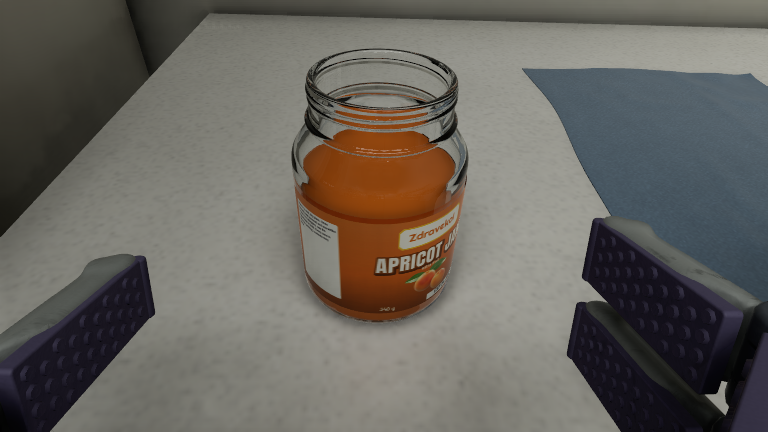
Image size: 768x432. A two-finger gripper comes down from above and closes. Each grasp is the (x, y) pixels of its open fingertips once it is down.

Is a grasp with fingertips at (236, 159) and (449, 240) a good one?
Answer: No

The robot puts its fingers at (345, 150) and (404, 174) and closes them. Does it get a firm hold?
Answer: No

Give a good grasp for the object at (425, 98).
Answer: [[299, 122], [487, 191]]

